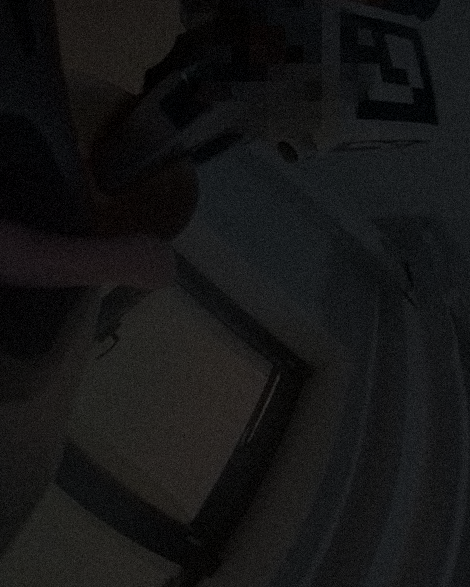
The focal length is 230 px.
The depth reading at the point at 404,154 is 112.3 cm.
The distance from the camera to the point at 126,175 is 10.0 cm.
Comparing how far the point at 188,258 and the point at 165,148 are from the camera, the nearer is the point at 165,148.
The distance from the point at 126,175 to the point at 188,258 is 97.2 cm.
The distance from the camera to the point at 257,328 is 108.5 cm.
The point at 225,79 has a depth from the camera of 7.9 cm.
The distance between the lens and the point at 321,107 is 8.5 cm.
